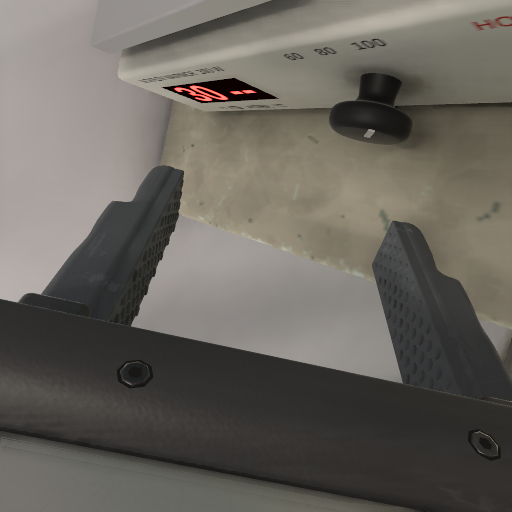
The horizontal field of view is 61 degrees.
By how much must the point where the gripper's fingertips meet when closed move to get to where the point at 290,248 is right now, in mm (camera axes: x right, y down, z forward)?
(9, 9, 83)

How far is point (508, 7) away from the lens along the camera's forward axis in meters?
0.09

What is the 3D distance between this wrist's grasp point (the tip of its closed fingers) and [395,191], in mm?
65

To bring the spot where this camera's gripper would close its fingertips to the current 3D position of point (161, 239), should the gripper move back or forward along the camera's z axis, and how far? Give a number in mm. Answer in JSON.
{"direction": "back", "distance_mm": 24}

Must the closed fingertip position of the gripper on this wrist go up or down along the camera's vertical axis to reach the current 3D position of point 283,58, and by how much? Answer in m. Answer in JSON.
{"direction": "up", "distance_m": 0.059}

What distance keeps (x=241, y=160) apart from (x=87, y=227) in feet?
0.48

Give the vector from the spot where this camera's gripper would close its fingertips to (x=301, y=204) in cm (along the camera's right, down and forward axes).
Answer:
(1.5, -1.5, 8.0)

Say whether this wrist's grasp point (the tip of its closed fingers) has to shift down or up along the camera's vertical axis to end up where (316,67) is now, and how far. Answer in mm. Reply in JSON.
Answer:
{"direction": "up", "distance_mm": 56}

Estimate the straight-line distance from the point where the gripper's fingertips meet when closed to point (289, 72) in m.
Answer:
0.06

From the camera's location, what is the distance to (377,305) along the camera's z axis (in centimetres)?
61.5

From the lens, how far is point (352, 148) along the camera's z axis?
21.0 centimetres

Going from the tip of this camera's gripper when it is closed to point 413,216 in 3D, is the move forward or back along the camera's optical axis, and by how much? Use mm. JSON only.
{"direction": "forward", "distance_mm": 30}

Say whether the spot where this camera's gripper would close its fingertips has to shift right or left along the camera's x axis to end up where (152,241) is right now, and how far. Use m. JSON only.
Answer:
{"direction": "left", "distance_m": 0.036}

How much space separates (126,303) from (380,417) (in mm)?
60

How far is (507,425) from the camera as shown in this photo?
0.07m

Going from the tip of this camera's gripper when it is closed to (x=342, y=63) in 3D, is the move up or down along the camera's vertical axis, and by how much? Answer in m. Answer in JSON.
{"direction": "up", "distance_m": 0.053}

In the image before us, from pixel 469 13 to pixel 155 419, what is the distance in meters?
0.11

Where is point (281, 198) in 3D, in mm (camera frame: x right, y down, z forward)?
(14, -32, 245)

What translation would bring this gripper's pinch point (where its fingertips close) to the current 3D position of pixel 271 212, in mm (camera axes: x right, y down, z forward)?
(0, -12, 98)

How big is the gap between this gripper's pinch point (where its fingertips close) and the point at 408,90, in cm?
6.8
